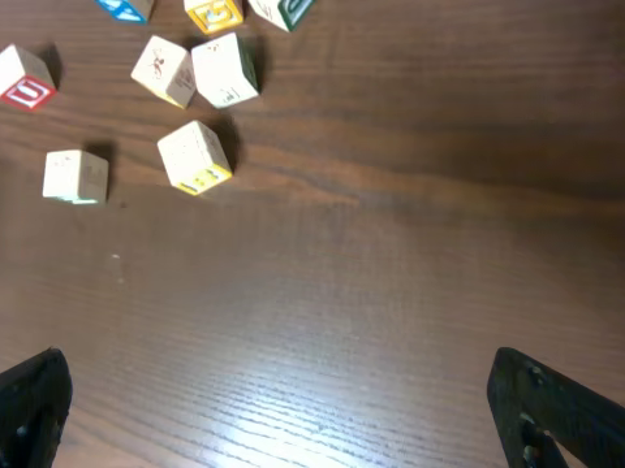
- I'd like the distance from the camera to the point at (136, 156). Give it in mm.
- 286 mm.
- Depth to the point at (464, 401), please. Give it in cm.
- 22.2 cm.
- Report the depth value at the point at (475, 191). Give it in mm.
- 233 mm.
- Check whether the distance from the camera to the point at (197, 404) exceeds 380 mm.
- No.
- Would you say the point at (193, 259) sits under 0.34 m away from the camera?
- Yes.
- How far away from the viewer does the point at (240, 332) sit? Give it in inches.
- 10.0 in.
